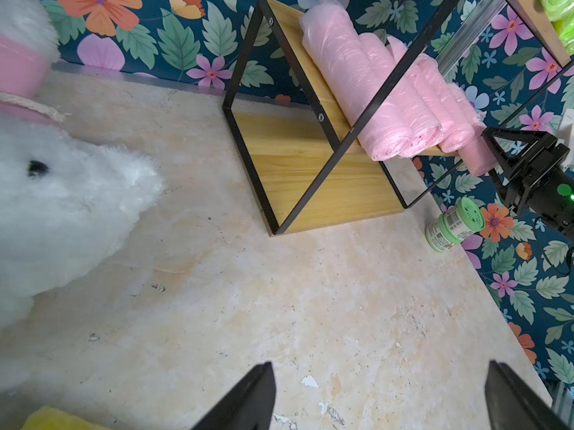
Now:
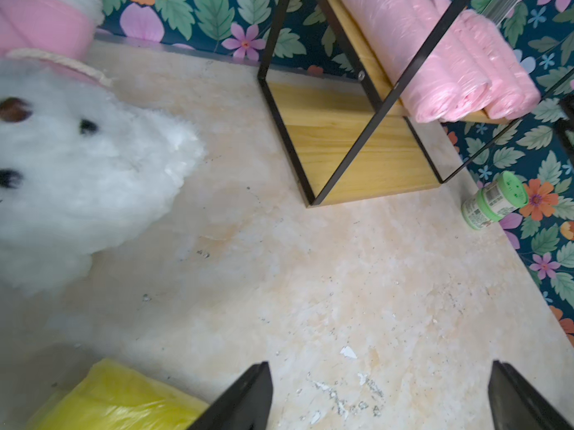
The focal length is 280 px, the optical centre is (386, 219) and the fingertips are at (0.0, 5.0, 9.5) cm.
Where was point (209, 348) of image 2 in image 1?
[161, 386]
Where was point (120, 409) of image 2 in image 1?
out of view
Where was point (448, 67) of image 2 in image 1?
[401, 112]
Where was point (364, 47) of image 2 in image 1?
[325, 91]
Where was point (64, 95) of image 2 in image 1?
[13, 139]
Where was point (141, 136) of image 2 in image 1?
[95, 175]
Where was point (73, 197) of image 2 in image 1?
[17, 239]
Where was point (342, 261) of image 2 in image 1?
[305, 289]
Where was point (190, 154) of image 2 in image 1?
[147, 189]
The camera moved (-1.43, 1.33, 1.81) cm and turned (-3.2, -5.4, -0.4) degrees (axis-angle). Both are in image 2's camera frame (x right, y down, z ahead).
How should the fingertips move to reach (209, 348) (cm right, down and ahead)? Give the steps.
Match in image 1: (161, 386)
Lens distortion: small
Without the rotation = (161, 386) rotated by (3.2, 5.4, 0.4) degrees = (206, 354)
Parallax in y = 354 - 348 = 6 px, too small to triangulate
Estimated depth ≈ 24.3 cm
Right of the camera ≈ -15.3 cm
Down from the camera ≈ 10.5 cm
From the fingertips = (right, down, depth) - fingertips = (-15.3, 10.5, 24.3) - (0.0, 5.0, 9.5) = (-15.3, 5.5, 14.8) cm
Would the fingertips close on that exact spot? no
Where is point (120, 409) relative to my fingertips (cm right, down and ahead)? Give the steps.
Match in image 1: out of view, so can't triangulate
Estimated depth ≈ 17.2 cm
Right of the camera ≈ -16.4 cm
Down from the camera ≈ 11.0 cm
From the fingertips = (right, down, depth) - fingertips = (-16.4, 11.0, 17.2) - (0.0, 5.0, 9.5) = (-16.4, 6.0, 7.7) cm
Would the fingertips close on that exact spot? no
